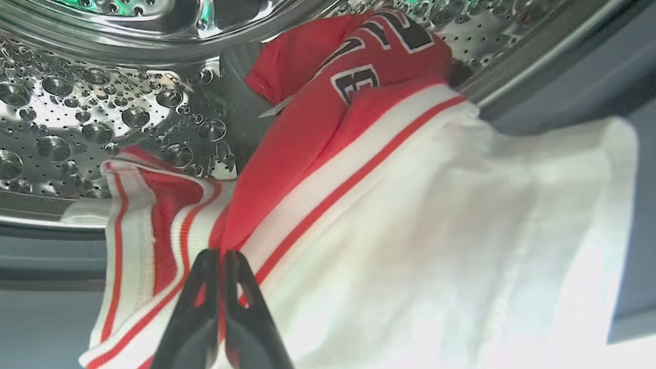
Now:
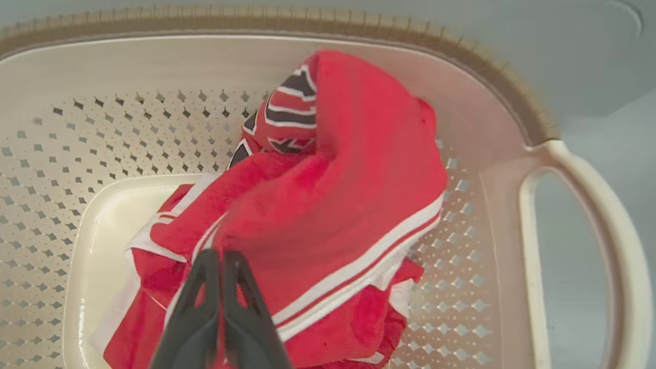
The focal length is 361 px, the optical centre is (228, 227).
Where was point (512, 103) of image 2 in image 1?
out of view
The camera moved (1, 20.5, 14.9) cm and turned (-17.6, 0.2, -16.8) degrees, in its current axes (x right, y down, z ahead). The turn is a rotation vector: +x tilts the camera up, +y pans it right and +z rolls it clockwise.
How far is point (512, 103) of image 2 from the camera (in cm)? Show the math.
In image 1: out of view, so can't triangulate
Depth ~ 13.1 cm
